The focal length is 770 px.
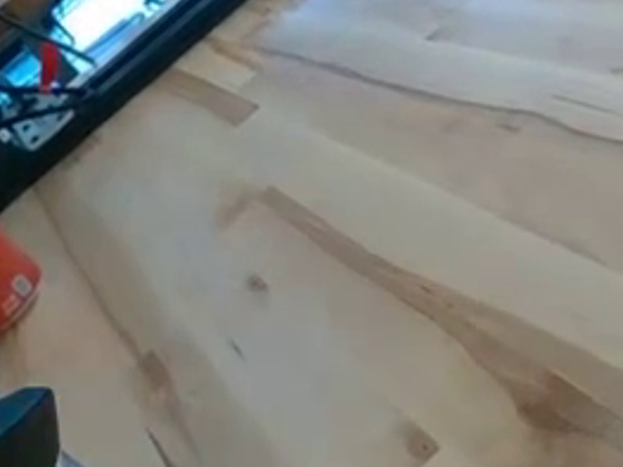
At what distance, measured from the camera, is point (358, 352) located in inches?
12.63

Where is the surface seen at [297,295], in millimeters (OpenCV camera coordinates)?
(-7, 30, 371)

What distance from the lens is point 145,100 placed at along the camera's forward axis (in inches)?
27.36

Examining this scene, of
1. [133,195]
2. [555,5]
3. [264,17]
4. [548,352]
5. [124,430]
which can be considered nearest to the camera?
[548,352]

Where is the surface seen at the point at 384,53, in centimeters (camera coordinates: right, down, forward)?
(4.6, -11.4, 50.6)

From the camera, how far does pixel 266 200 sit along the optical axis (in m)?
0.452

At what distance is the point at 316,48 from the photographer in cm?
57.0

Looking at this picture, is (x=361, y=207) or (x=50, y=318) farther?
(x=50, y=318)

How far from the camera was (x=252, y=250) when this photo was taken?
42.1cm

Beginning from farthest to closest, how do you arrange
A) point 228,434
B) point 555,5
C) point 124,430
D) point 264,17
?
point 264,17
point 555,5
point 124,430
point 228,434

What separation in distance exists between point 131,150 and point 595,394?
1.519ft

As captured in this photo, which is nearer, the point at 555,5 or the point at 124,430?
the point at 124,430

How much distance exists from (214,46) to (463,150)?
0.380m

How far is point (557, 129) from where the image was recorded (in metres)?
0.358

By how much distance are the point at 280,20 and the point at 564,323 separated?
448 millimetres

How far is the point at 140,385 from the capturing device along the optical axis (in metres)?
0.384

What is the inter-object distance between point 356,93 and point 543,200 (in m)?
0.187

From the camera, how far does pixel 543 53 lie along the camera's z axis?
40.8 cm

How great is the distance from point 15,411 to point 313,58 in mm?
492

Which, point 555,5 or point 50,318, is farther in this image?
point 50,318

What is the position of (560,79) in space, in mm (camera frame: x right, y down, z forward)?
(119, -73, 384)

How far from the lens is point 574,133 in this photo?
13.75 inches

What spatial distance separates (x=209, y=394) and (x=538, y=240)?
0.524 feet
